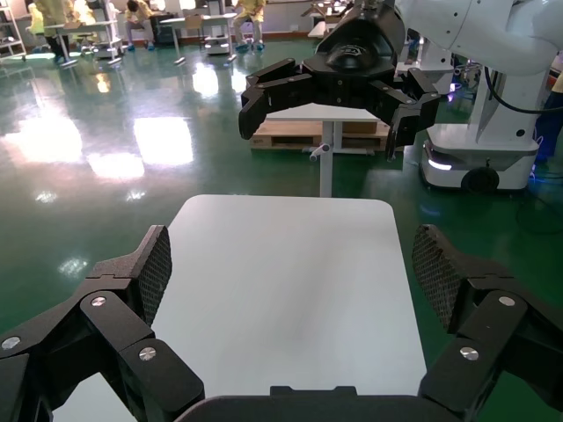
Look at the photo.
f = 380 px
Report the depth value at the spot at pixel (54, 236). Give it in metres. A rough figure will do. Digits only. 2.3
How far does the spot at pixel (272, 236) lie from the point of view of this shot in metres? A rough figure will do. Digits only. 0.9
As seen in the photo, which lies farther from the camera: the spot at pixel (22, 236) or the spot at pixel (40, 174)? spot at pixel (40, 174)
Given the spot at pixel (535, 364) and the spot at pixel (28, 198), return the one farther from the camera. spot at pixel (28, 198)
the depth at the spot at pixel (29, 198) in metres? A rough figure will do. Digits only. 2.7
